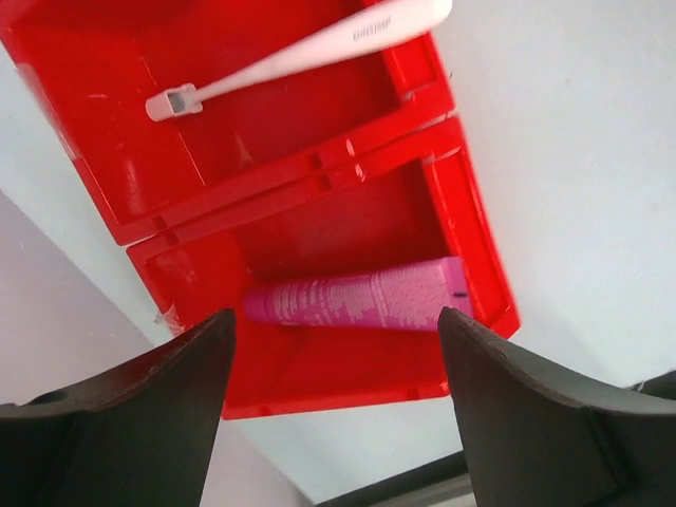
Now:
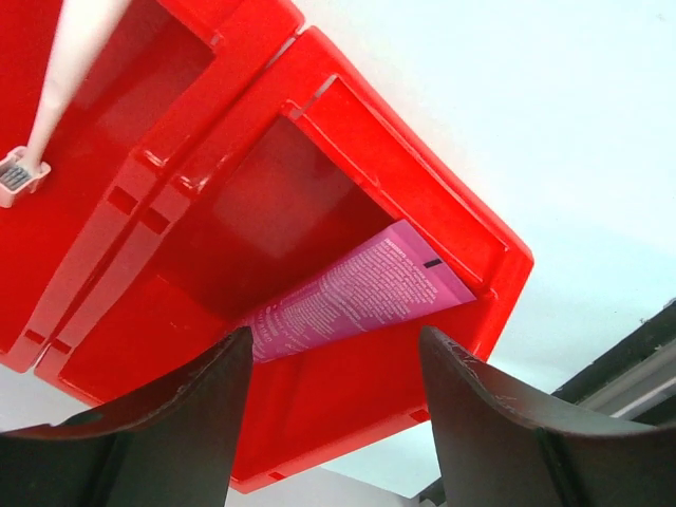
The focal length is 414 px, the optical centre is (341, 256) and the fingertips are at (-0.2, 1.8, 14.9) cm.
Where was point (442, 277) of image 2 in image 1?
[461, 307]
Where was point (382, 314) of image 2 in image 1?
[405, 318]
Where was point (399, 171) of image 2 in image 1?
[468, 225]
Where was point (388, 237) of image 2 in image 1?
[440, 264]
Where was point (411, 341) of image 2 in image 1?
[417, 346]
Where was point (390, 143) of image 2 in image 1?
[471, 205]
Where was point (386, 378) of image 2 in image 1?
[390, 364]
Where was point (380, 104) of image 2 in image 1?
[476, 180]
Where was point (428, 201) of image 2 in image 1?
[476, 253]
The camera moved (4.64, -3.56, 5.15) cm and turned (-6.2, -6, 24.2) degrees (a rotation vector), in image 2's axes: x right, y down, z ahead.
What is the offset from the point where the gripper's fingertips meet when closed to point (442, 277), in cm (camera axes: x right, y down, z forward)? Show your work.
Match in image 1: (461, 307)
Lens distortion: small
Corrected for the turn = (461, 307) rotated by (6.2, 6, -24.2) degrees = (510, 200)
Parallax in y = 200 - 277 = -77 px
Pixels from centre = 200 - 256 = -56 px
Depth = (focal length * move down - pixels from centre * move ahead) / parallax = (414 * (-3.56) - (-56) * 5.15) / (-77) = (-1473.84 - (-288.4)) / (-77) = -1185.44 / (-77) = 15.4 cm
Right of the camera = (x - centre x) * depth / focal length = (442 - 341) * 15.4 / 414 = 3.8 cm
Down from the camera = (y - centre y) * depth / focal length = (277 - 256) * 15.4 / 414 = 0.8 cm
Offset = (right, down, depth) - fingertips = (3.8, 0.8, 15.4) - (-0.2, 1.8, 14.9) = (4.0, -1.0, 0.5) cm
Between the fingers? maybe
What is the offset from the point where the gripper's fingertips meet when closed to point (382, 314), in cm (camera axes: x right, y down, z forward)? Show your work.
Match in image 1: (405, 318)
Lens distortion: small
Corrected for the turn = (405, 318) rotated by (6.2, 6, -24.2) degrees = (459, 234)
Parallax in y = 234 - 314 = -80 px
Pixels from centre = 234 - 256 = -22 px
Depth = (focal length * move down - pixels from centre * move ahead) / parallax = (414 * (-3.56) - (-22) * 5.15) / (-80) = (-1473.84 - (-113.3)) / (-80) = -1360.54 / (-80) = 17.0 cm
Right of the camera = (x - centre x) * depth / focal length = (382 - 341) * 17.0 / 414 = 1.7 cm
Down from the camera = (y - centre y) * depth / focal length = (314 - 256) * 17.0 / 414 = 2.4 cm
Offset = (right, down, depth) - fingertips = (1.7, 2.4, 17.0) - (-0.2, 1.8, 14.9) = (1.9, 0.6, 2.1) cm
Between the fingers? no
